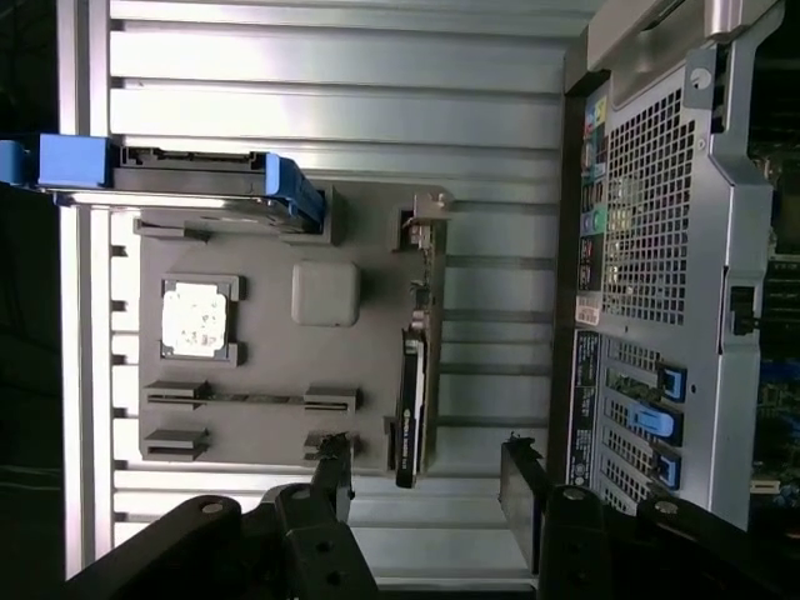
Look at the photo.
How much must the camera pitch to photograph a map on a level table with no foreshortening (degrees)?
3
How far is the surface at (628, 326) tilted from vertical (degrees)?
1
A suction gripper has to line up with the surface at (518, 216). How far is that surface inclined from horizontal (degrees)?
0
